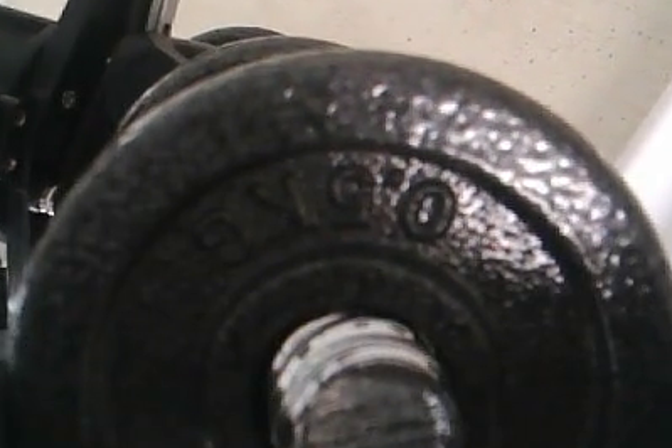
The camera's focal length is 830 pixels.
Question: The black plate @ 519,241 relative to the end effector axis, up/down, as seen from the wrist camera? (Unit: m)
Answer: 0.032 up

Question: Sideways distance, fingertips to the black plate @ 519,241? (Unit: m)
Answer: 0.019 to the right

Question: Quick one: depth of the black plate @ 519,241? (Unit: m) Digits only.
Answer: 0.102

